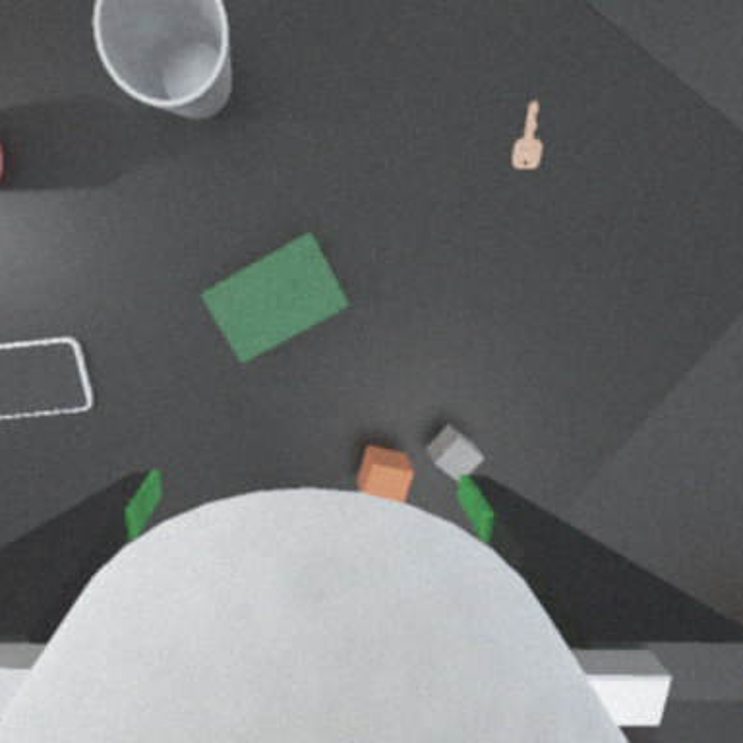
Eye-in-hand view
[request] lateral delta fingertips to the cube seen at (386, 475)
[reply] 6.9 centimeters to the right
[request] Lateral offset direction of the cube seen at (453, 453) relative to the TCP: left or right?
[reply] right
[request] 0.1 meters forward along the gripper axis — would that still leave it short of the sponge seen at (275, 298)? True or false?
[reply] true
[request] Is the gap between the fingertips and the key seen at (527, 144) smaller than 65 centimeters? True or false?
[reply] true
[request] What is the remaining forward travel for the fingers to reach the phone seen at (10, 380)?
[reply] about 28.1 centimeters
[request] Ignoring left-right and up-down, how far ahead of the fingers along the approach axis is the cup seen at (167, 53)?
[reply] about 27.8 centimeters
